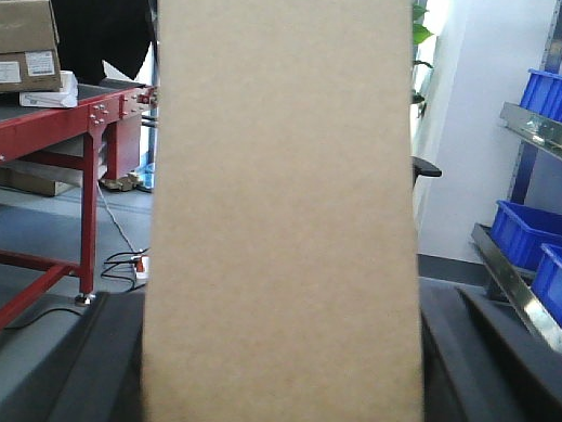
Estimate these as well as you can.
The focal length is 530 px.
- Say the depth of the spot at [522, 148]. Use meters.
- about 2.28 meters
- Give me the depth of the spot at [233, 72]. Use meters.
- about 0.09 meters
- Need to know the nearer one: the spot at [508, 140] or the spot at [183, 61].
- the spot at [183, 61]
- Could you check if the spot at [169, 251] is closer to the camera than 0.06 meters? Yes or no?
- no
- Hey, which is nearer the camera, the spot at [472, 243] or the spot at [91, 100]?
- the spot at [91, 100]
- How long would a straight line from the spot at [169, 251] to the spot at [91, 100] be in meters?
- about 1.91 meters
